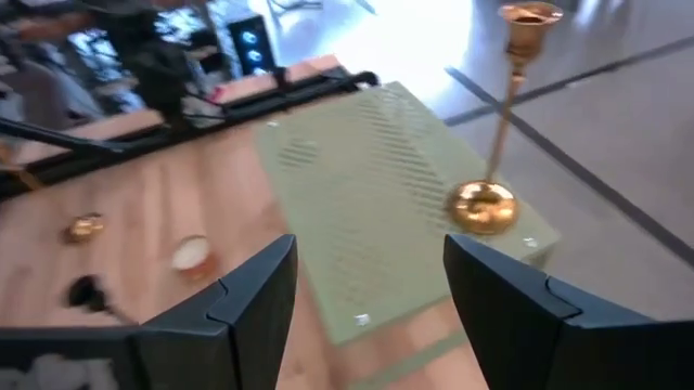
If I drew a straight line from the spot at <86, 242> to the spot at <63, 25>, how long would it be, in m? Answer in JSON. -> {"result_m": 1.23}
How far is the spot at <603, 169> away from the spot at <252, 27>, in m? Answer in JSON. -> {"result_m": 2.03}
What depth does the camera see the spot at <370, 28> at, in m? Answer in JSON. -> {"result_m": 2.91}
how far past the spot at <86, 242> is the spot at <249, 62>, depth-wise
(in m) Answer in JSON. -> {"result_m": 1.66}
